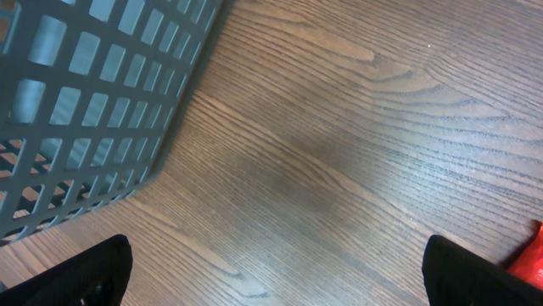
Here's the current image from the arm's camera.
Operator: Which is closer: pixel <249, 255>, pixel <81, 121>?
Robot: Pixel <81, 121>
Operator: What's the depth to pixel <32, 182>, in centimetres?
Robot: 18.2 centimetres
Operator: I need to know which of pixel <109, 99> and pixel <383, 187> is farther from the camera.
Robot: Pixel <383, 187>
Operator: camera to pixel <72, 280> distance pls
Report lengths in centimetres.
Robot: 7.2 centimetres
